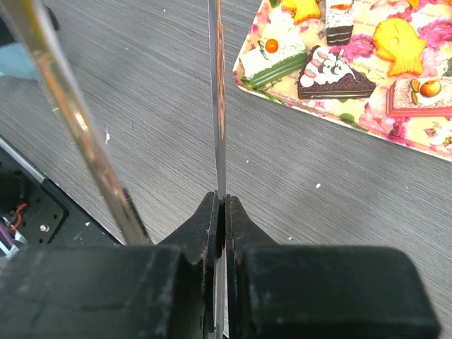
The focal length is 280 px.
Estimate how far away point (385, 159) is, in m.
0.27
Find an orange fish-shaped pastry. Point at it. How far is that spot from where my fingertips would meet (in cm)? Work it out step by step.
Where the fingertips would meet: pixel (221, 202), depth ~ 14.9 cm
Orange fish-shaped pastry: pixel (397, 44), depth ~ 26.0 cm
Forward = object depth - fingertip depth = 26.0 - 14.9 = 11.1 cm
Right of the fingertips ~ 16.5 cm
Down from the fingertips ~ -13.7 cm
Total distance = sqrt(forward**2 + right**2 + down**2) = sqrt(11.1**2 + 16.5**2 + (-13.7)**2) = 24.1 cm
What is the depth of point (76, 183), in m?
0.38
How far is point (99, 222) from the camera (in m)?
0.36
